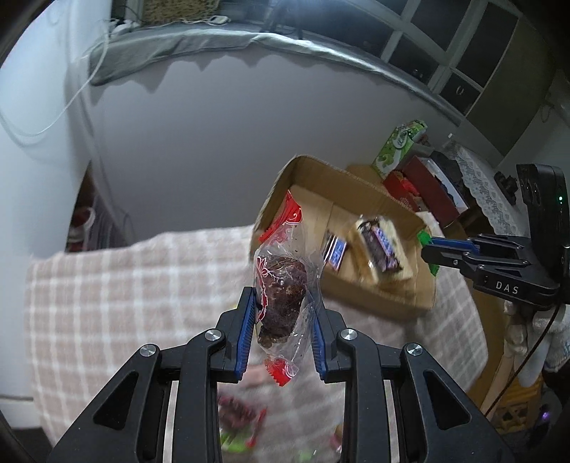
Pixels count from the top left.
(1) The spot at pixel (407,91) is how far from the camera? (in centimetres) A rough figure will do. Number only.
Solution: 58
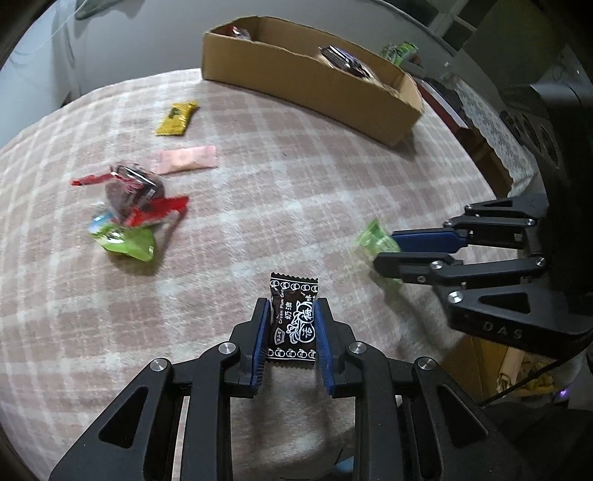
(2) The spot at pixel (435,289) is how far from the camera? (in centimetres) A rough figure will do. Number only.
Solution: 10
